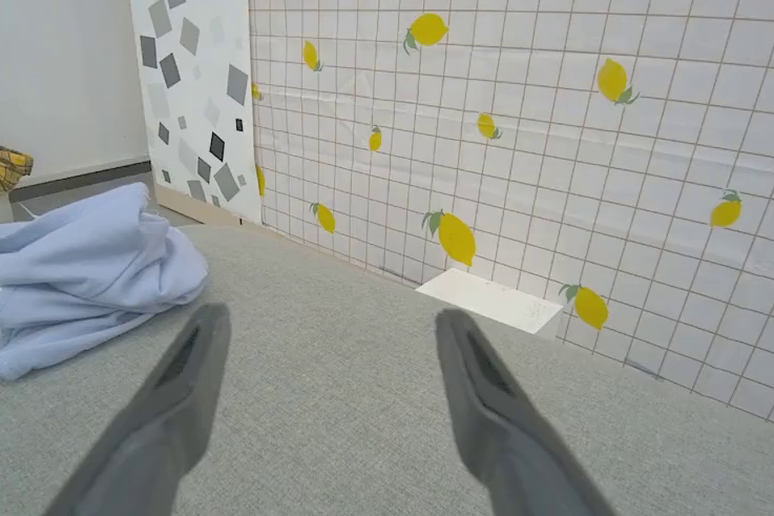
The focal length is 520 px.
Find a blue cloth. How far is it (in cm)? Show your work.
Position in the image: (90, 266)
Opposite edges: (55, 210), (105, 341)
Size in pixels = √((105 - 55)² + (341 - 210)²) = 140 px
True size ≈ 9.9 cm
Distance from the camera = focal length × true size / size in pixels = 520 × 9.9 / 140 = 36.8 cm
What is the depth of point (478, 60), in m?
0.836
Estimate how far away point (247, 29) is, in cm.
116.4
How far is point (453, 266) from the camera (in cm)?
100.1
